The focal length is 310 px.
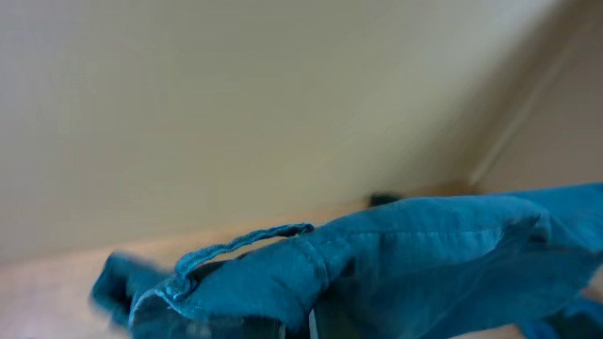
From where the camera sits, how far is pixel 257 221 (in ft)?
2.706

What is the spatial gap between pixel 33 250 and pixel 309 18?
28.31 inches

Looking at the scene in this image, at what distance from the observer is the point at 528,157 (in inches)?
35.71

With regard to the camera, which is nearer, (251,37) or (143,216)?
(251,37)

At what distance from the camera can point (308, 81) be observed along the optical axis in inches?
23.67

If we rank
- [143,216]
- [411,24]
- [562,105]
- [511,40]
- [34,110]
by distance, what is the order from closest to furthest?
[34,110]
[411,24]
[143,216]
[511,40]
[562,105]

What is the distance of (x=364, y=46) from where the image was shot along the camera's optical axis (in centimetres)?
59.5

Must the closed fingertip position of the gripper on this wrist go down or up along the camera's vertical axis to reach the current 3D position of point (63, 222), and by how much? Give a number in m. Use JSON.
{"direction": "down", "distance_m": 0.072}

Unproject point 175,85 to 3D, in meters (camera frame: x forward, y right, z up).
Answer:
(0.513, -0.213, 0.143)

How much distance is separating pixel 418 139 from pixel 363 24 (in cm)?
39.7

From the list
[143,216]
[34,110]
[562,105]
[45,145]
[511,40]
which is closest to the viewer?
[34,110]

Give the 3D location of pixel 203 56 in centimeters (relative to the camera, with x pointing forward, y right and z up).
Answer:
(49.8, -16.2, 18.7)

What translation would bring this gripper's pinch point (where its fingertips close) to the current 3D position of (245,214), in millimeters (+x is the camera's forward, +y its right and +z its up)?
(693, -145, -79)

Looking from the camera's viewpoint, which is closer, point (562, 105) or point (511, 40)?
point (511, 40)

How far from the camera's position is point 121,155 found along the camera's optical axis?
1.838ft

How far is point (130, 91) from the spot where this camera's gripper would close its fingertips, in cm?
51.2

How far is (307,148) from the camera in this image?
2.347ft

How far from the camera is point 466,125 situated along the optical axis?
0.882 meters

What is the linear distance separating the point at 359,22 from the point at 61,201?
0.654 meters

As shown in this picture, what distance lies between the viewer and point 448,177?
40.77 inches

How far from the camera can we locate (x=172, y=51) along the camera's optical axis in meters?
0.478

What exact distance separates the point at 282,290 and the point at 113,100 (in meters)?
0.538

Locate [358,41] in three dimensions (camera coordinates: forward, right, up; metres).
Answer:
(0.583, 0.108, 0.246)

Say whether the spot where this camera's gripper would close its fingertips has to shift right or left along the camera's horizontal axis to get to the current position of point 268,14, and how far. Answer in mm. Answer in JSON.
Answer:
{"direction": "left", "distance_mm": 54}

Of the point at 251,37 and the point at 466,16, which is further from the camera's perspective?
the point at 466,16

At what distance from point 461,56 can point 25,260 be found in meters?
1.053

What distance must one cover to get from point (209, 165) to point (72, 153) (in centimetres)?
23.8
